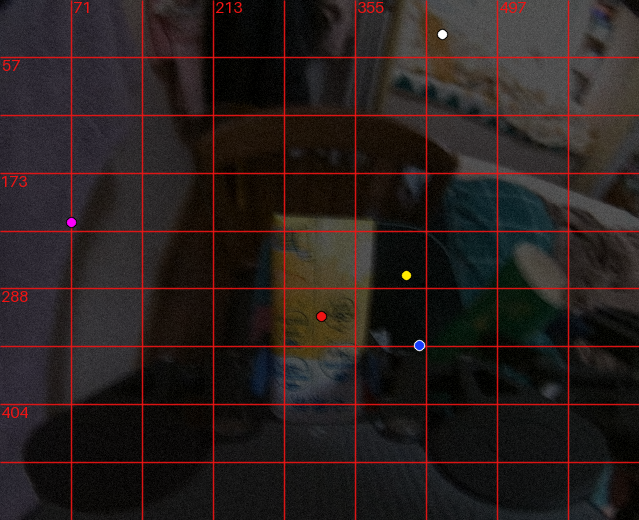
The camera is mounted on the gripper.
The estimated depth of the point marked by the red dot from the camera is 109 millimetres.
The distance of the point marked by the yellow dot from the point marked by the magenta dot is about 506 millimetres.
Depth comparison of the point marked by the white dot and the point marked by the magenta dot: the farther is the point marked by the white dot.
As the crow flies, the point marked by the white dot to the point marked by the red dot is 1669 millimetres.
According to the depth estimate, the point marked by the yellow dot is 390 millimetres from the camera.
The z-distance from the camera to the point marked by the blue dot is 375 millimetres.
